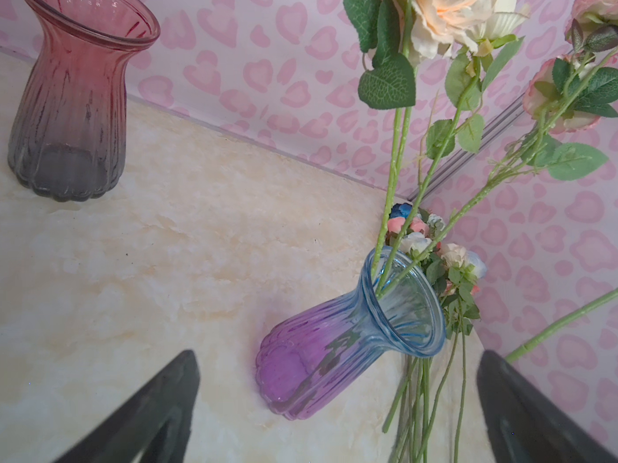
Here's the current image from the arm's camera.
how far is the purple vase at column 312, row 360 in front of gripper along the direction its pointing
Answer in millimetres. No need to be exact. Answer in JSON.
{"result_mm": 146}
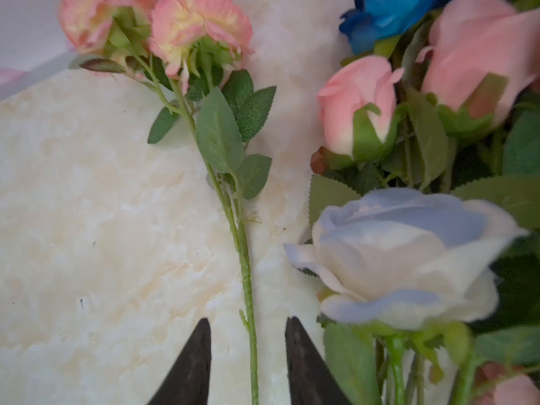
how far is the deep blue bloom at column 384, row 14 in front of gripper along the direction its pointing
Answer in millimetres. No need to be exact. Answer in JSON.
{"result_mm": 106}
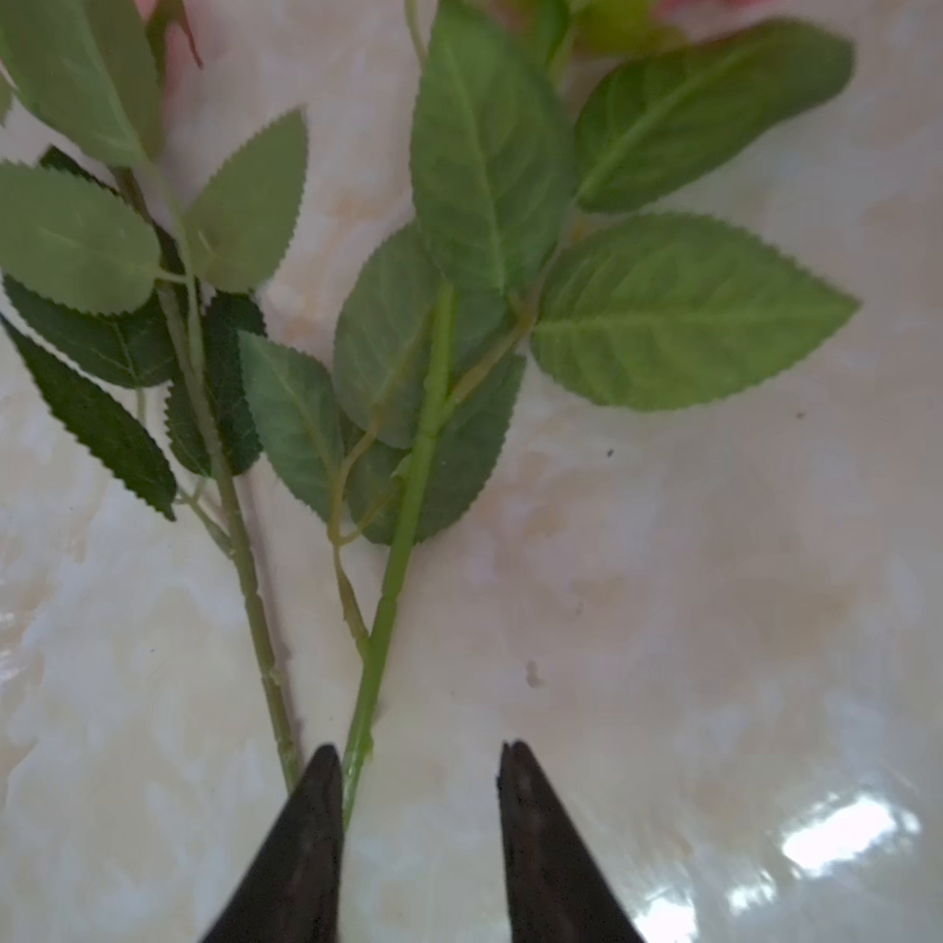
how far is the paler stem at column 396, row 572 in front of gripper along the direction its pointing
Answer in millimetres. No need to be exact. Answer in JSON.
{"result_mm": 39}
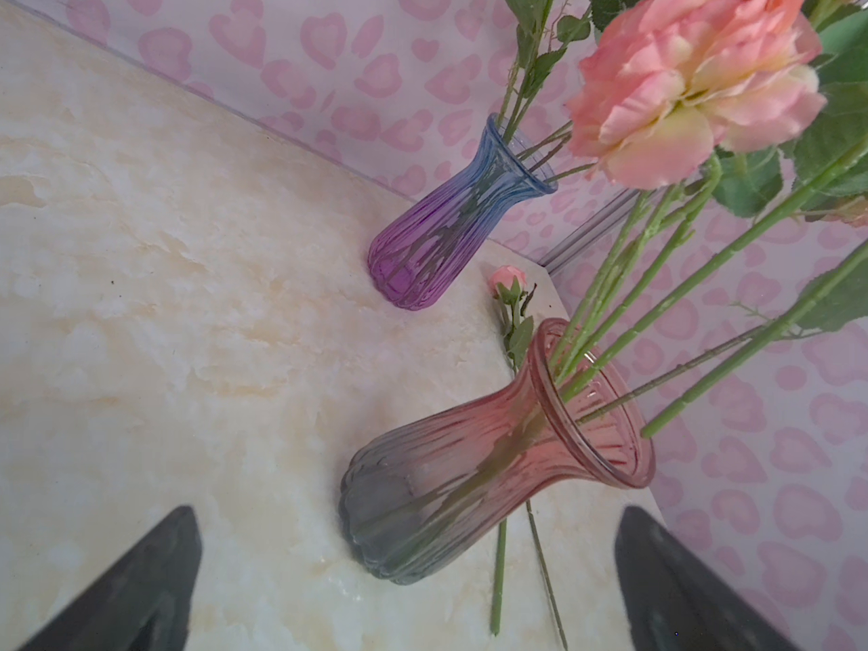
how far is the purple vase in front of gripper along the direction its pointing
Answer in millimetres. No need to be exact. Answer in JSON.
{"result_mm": 414}
